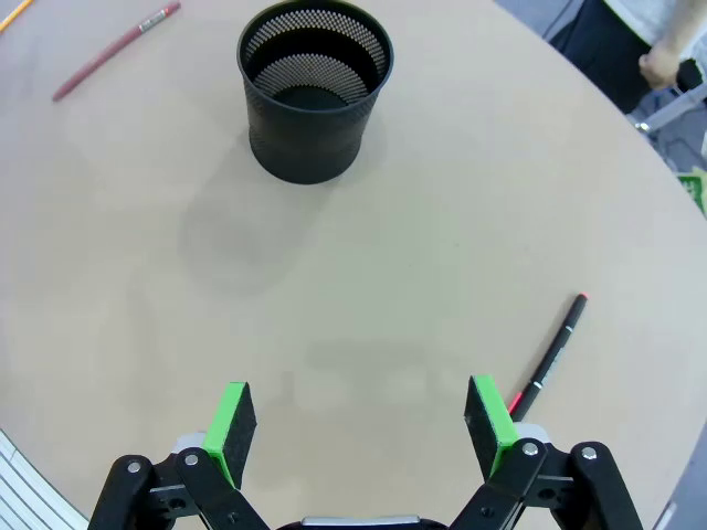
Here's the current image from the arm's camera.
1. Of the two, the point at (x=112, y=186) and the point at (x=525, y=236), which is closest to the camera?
point at (x=112, y=186)
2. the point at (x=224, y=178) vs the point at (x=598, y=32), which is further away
point at (x=598, y=32)
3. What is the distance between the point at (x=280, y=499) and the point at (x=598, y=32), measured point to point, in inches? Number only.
39.1
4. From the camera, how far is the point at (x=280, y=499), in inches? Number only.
9.6
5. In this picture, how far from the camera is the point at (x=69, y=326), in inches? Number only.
9.3
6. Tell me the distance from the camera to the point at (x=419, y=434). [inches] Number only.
10.4
